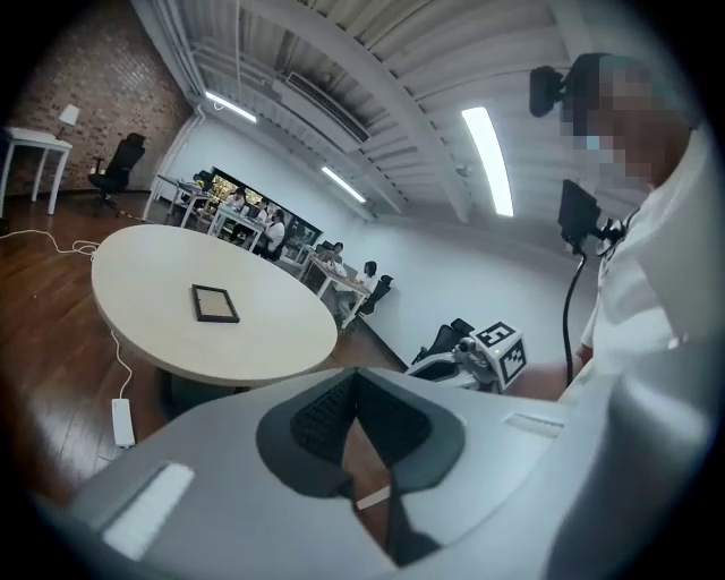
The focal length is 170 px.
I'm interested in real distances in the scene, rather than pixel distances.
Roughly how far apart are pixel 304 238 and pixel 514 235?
3.852 metres

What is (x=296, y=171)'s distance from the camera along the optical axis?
3.038 m

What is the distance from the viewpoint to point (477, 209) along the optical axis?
6.628ft

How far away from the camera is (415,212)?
2.845m

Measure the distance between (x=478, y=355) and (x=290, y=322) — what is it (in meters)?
0.493

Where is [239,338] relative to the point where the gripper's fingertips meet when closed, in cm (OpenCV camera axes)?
(-26.3, 5.2, 19.6)

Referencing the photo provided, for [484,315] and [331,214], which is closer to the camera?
[484,315]

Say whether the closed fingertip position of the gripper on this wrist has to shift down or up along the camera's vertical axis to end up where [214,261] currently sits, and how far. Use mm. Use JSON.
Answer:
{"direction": "up", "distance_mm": 158}

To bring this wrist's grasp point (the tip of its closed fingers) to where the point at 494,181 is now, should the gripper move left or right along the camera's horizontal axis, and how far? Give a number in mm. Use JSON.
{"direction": "right", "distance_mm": 1005}

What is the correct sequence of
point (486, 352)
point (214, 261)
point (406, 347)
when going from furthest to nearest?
1. point (406, 347)
2. point (214, 261)
3. point (486, 352)

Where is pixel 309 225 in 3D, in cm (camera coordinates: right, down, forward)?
(-118.1, -140.5, 366.8)

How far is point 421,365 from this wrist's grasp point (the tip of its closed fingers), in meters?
0.197

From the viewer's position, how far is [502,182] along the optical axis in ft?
3.106

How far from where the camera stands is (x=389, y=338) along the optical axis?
8.228ft

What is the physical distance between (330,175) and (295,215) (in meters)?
1.276

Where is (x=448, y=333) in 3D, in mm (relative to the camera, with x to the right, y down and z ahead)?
(914, 488, 1677)

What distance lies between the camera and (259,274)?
70.3 centimetres

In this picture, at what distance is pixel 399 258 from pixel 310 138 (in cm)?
275.7

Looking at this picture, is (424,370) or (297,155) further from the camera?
(297,155)

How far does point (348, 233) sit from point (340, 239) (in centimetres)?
24.7

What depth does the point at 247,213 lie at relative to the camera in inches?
77.63

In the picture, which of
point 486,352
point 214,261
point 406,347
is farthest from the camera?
point 406,347

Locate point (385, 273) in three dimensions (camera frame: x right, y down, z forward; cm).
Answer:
(41.3, -24.9, 294.6)

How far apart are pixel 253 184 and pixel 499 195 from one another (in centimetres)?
393.8

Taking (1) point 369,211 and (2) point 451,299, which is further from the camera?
(1) point 369,211

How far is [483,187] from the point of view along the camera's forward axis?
1.614 metres

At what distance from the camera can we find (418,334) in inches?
86.86
